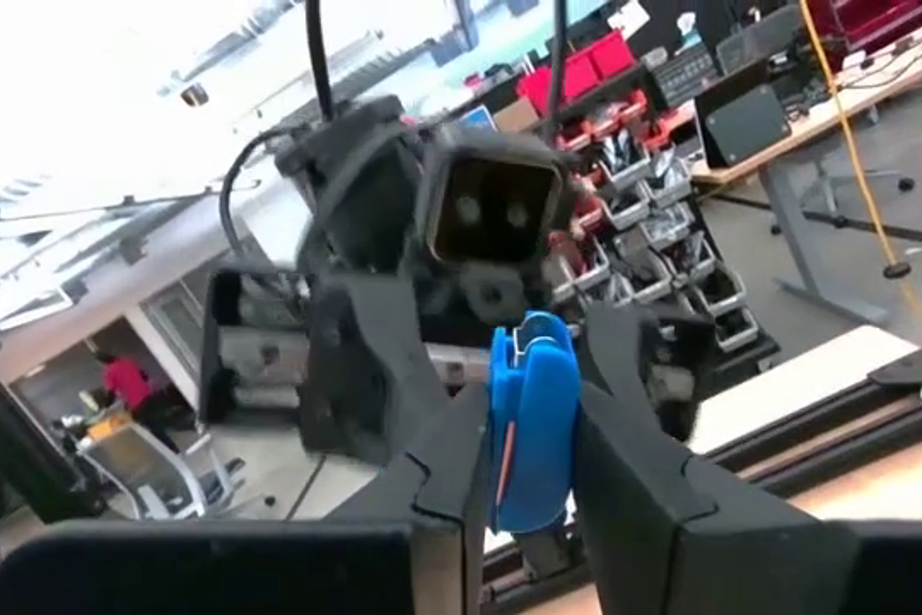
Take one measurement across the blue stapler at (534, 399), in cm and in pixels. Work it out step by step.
Real span ~ 4.0 cm
Edges: (534, 311), (534, 530)
Apparent span = 530 - 311 = 219 px
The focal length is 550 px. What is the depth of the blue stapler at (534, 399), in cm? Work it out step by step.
Distance from the camera = focal length * real span / apparent span = 550 * 4.0 / 219 = 10.0 cm
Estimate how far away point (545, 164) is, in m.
0.195
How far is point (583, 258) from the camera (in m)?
2.097
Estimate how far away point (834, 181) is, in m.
3.175
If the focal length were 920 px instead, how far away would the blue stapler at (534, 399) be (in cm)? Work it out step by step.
Distance from the camera = focal length * real span / apparent span = 920 * 4.0 / 219 = 16.8 cm
